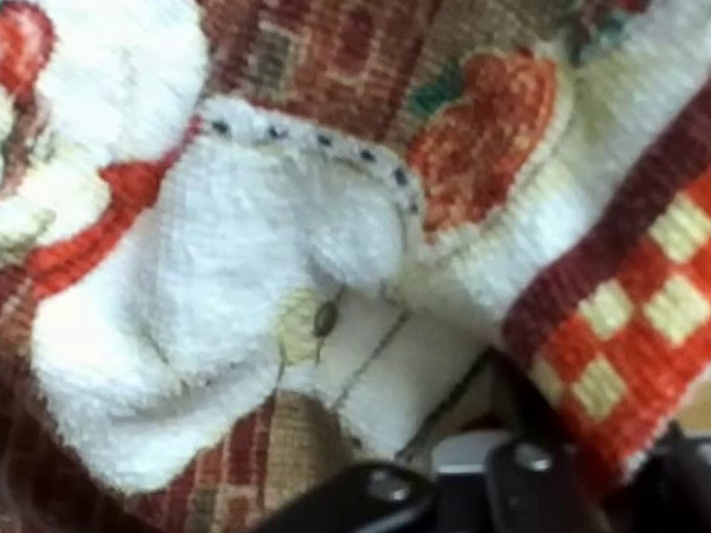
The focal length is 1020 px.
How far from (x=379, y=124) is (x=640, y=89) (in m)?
0.041

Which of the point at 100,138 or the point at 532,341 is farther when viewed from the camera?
the point at 100,138

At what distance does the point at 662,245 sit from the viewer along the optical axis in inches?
5.22

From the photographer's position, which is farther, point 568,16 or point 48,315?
point 48,315

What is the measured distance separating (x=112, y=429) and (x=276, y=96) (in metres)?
0.061

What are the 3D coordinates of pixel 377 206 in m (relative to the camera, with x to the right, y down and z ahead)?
(0.004, -0.009, 0.157)

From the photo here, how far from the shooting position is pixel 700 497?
0.383 ft

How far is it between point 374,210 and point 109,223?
0.045m

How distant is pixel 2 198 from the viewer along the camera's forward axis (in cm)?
16.6

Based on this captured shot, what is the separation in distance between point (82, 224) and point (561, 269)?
79 mm

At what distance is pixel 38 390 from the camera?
167mm

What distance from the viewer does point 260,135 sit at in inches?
6.47

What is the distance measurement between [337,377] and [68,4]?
0.241ft

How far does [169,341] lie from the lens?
16.8cm

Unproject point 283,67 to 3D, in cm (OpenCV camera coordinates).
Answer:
(-1.1, -3.2, 16.3)

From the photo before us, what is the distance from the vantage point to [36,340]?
167mm

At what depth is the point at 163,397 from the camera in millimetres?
170

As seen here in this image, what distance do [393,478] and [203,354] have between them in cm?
5.8

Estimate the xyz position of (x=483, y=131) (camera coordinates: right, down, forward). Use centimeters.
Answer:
(1.8, -1.9, 14.7)

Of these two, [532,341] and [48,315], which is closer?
[532,341]

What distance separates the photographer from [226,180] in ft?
0.544
